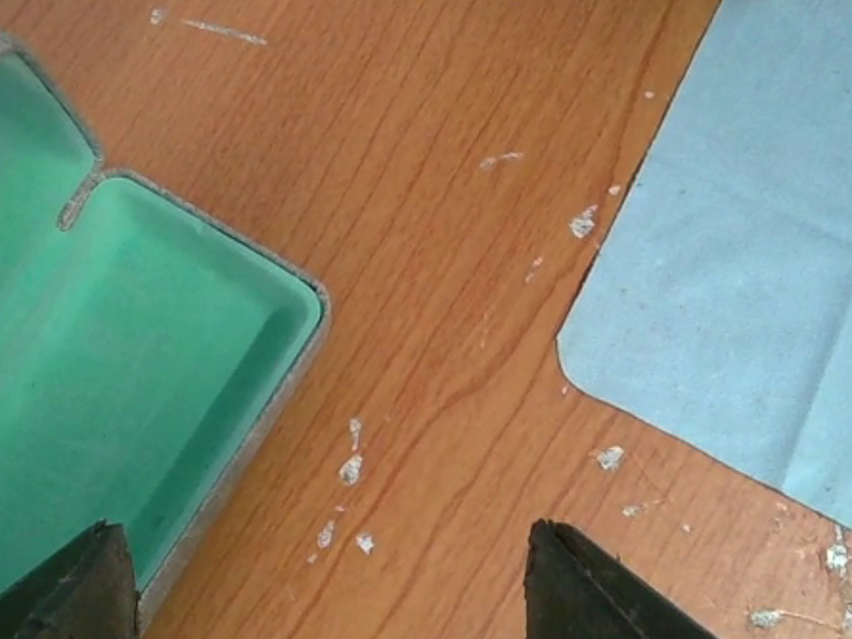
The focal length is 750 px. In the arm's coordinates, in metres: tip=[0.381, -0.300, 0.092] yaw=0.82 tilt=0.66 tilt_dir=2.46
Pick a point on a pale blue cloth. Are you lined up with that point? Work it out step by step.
Pale blue cloth: pixel (755, 310)
Going straight down, the gripper lands at: (347, 529)
Gap right in the picture ~ 0.097 m
Gap up in the picture ~ 0.050 m
Picture right, in the arm's axes = (cos(yaw), sin(yaw)) = (cos(0.82), sin(0.82)) = (0.682, 0.731)
Picture up, in the arm's axes = (-sin(yaw), cos(yaw)) = (-0.731, 0.682)
Move = gap right * picture right + gap up * picture up = 0.097 * (0.682, 0.731) + 0.050 * (-0.731, 0.682) = (0.030, 0.105) m
Target = tip + move = (0.381, -0.300) + (0.030, 0.105) = (0.411, -0.195) m
Distance to move = sqrt(0.030**2 + 0.105**2) = 0.109 m
Lined up (within 0.02 m)? 0.109 >= 0.02, so no
